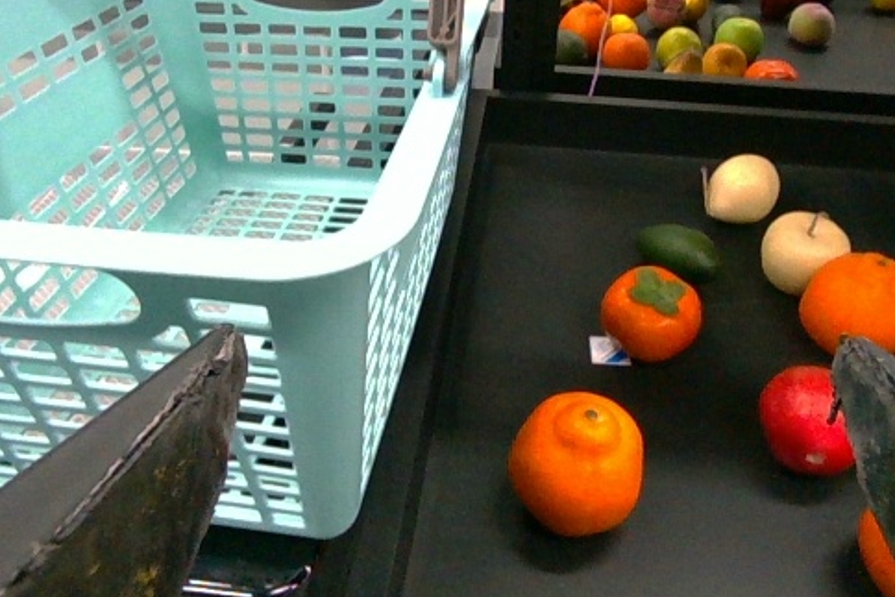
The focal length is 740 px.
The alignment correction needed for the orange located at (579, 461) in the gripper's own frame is 6 centimeters right and 32 centimeters down.
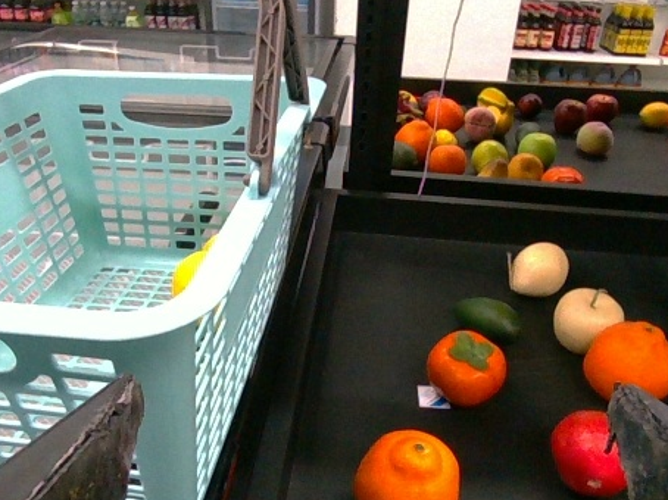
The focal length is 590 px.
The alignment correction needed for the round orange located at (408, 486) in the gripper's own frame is 6 centimeters right and 32 centimeters down.
